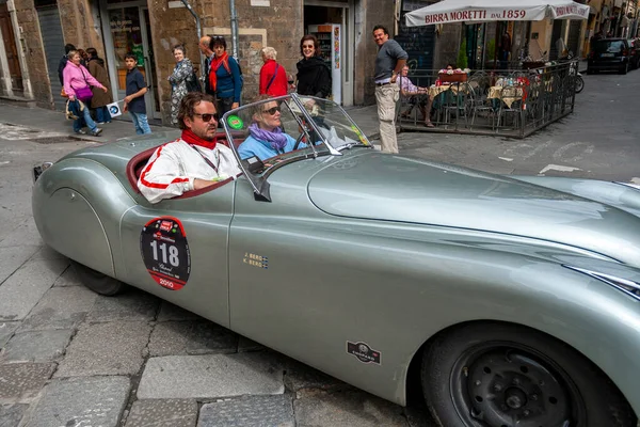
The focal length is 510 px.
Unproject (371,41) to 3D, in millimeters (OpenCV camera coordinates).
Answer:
(1358, -4523, 13336)

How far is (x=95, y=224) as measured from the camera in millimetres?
3176

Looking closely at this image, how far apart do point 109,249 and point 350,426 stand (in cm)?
182

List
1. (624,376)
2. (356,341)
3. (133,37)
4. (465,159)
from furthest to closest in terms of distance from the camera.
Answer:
(133,37) → (465,159) → (356,341) → (624,376)

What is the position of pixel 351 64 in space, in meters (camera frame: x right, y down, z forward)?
(0.82, -3.90, 13.31)

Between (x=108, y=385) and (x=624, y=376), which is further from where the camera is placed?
(x=108, y=385)

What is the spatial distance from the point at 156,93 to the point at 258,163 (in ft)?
34.0

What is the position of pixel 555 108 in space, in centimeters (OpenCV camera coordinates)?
(535, -239, 1156)

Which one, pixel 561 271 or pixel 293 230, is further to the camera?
pixel 293 230

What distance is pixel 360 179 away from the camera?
255 centimetres

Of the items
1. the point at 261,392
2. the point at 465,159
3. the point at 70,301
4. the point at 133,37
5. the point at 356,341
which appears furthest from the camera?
the point at 133,37

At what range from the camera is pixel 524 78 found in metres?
9.54

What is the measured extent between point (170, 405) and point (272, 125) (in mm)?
1635

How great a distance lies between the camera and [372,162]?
287 centimetres

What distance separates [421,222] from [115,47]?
12.3 metres

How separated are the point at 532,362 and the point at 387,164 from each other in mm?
1340

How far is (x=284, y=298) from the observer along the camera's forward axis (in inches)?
92.6

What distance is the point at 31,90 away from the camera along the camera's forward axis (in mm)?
14828

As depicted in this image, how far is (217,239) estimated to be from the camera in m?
2.56

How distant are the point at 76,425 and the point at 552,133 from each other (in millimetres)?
9773

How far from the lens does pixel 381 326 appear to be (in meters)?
2.08

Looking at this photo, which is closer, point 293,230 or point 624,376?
point 624,376

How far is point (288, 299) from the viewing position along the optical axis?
2338 millimetres
